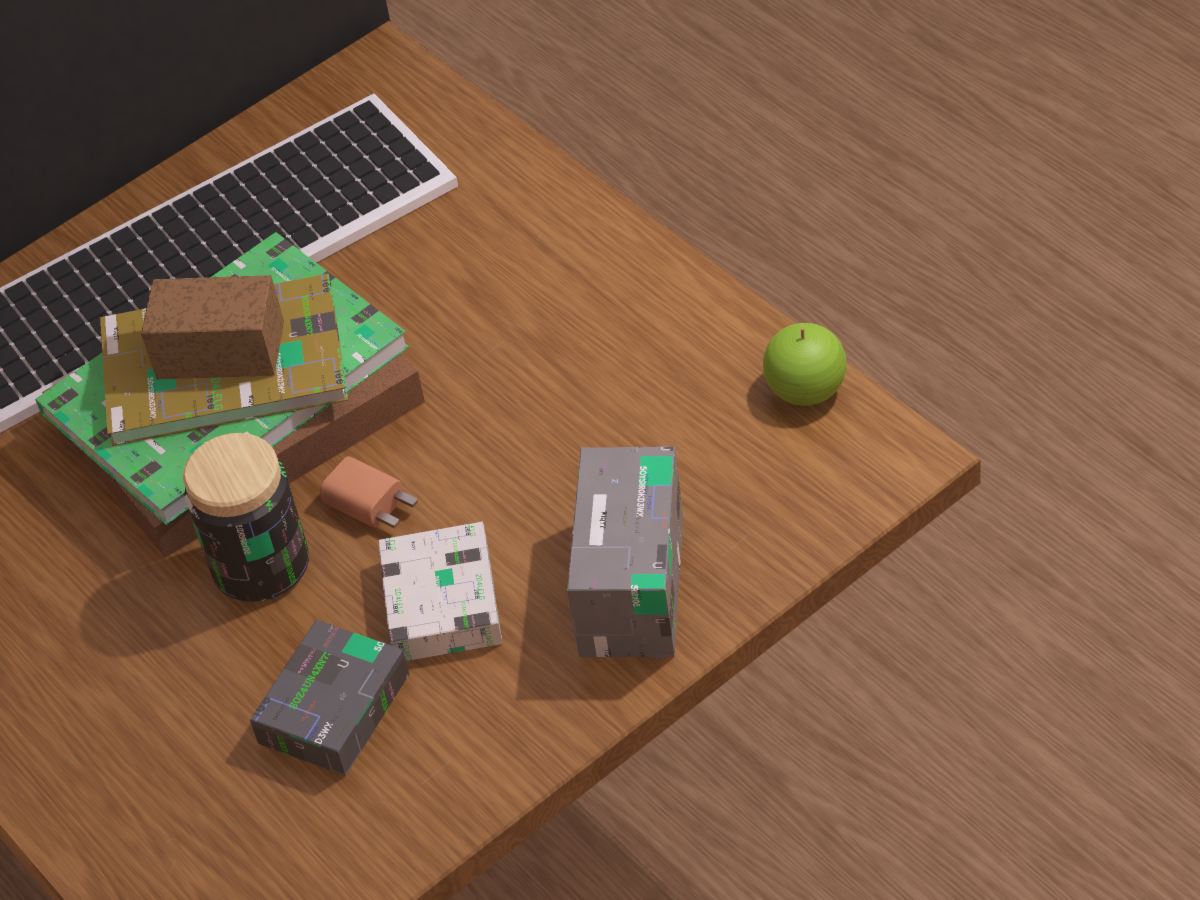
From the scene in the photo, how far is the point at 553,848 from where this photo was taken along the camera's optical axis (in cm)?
245.6

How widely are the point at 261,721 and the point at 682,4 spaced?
1.609 meters

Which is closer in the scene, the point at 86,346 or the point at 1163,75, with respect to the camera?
the point at 86,346

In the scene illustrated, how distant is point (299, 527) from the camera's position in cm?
188.7

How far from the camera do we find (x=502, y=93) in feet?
10.272

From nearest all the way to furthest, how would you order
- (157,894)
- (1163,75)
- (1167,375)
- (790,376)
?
1. (157,894)
2. (790,376)
3. (1167,375)
4. (1163,75)

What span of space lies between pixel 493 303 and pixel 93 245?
0.331m

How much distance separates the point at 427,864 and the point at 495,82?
1.565 metres

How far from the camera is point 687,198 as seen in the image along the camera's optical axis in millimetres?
2987

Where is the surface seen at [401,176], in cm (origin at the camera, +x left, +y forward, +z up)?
(15.9, 214.7, 22.0)

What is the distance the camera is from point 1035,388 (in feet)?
9.041

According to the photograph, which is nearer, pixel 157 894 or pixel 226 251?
pixel 157 894

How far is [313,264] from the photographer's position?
203.9 cm

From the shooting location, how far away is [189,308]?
6.333ft

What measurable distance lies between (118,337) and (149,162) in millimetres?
284

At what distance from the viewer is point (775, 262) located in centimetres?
290.9

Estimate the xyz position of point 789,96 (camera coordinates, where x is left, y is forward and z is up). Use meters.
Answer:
(-0.218, 3.078, 0.407)
